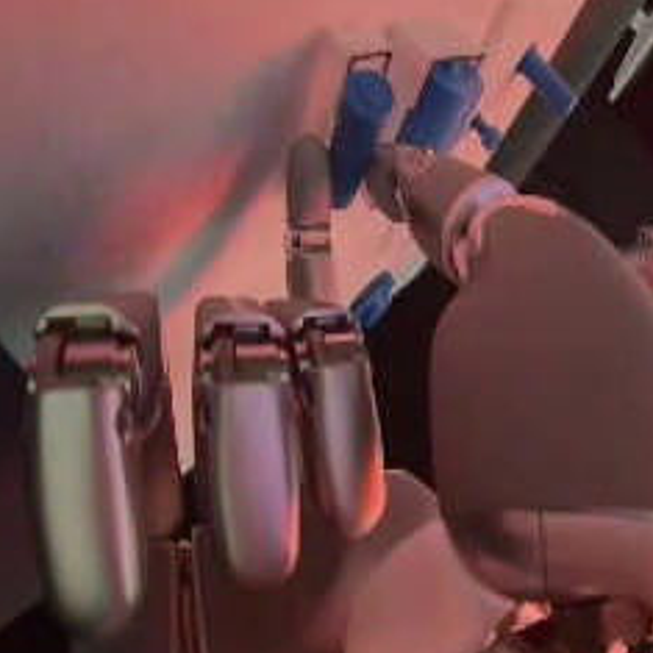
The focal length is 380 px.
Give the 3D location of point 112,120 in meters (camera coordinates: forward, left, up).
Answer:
(0.077, 0.053, 0.037)

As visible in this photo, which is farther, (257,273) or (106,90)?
(257,273)

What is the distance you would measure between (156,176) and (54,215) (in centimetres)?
3.0

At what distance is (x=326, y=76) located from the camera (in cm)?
10.6

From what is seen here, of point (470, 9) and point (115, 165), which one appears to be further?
point (470, 9)

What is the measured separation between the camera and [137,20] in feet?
0.210

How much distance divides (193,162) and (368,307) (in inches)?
10.05

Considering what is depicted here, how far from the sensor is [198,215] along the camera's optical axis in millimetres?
122

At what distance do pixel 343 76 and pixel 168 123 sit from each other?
0.051 metres

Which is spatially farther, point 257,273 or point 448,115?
point 257,273

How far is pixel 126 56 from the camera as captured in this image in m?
0.068

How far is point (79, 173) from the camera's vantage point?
80 millimetres

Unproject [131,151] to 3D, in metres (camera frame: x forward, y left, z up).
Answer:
(0.087, 0.052, 0.034)

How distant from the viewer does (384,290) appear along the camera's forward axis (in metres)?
0.352

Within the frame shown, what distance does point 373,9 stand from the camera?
102mm

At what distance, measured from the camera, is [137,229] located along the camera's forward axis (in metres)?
0.107

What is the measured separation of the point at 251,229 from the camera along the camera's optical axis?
0.489 ft

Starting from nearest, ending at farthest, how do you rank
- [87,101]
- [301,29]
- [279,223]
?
[87,101]
[301,29]
[279,223]

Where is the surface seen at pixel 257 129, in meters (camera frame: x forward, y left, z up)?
(0.111, 0.023, 0.049)

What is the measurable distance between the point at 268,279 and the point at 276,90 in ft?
0.308

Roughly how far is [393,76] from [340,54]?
0.024 m

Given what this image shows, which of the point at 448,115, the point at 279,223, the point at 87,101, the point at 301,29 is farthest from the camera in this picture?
the point at 279,223
